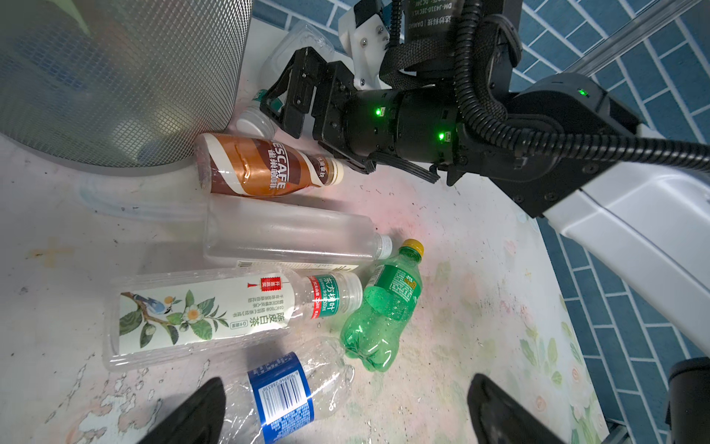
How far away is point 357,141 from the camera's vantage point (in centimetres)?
24.5

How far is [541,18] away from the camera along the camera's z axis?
1.552 feet

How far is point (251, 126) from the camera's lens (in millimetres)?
280

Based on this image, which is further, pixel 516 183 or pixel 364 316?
pixel 364 316

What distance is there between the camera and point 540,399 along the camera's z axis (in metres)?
0.433

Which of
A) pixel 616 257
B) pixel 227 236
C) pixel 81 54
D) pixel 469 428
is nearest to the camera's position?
pixel 81 54

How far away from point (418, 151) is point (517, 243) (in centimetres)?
46.3

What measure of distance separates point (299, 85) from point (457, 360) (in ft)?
1.279

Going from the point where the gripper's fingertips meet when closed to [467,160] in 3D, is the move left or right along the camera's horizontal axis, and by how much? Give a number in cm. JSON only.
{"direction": "right", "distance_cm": 8.8}

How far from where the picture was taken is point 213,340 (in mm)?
186

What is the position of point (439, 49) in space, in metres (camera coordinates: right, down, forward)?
(0.062, -0.119, 0.164)

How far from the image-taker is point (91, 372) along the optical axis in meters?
0.193

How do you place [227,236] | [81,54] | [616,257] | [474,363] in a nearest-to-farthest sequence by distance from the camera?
[81,54] → [616,257] → [227,236] → [474,363]

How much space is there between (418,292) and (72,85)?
322mm

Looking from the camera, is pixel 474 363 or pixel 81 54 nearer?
pixel 81 54

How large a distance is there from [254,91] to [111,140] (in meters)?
0.192

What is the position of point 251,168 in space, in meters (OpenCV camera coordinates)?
(-0.090, -0.065, 0.237)

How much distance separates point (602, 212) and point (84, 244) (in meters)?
0.378

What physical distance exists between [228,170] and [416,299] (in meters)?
0.234

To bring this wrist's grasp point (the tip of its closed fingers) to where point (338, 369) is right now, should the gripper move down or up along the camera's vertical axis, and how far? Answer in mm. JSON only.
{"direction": "down", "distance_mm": 58}

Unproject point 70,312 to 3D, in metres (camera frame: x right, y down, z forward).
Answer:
(-0.219, 0.051, 0.197)

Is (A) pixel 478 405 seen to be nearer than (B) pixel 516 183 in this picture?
Yes

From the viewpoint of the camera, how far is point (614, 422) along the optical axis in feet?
1.801

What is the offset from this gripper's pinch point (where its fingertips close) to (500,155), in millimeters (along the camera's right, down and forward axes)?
(100, -103, 64)

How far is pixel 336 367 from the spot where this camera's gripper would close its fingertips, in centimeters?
15.0

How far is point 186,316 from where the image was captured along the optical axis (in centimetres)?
18.0

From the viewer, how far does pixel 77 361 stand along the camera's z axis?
191mm
